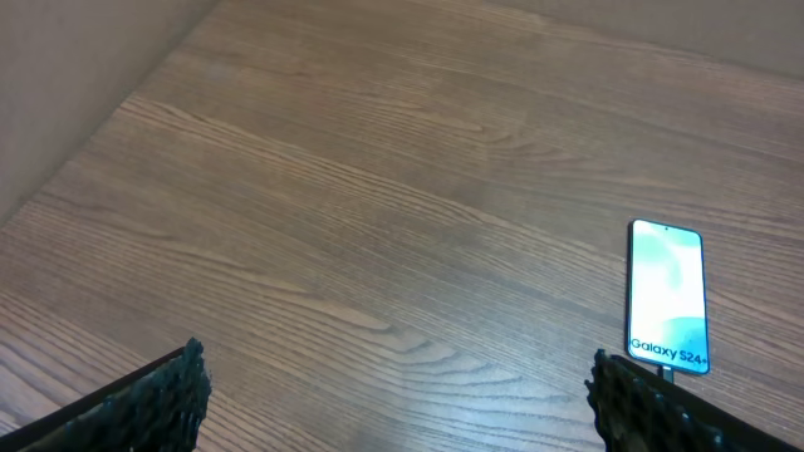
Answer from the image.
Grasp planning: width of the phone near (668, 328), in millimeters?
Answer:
Something like 79 mm.
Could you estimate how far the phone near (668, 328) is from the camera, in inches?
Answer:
Maybe 15.9 in.
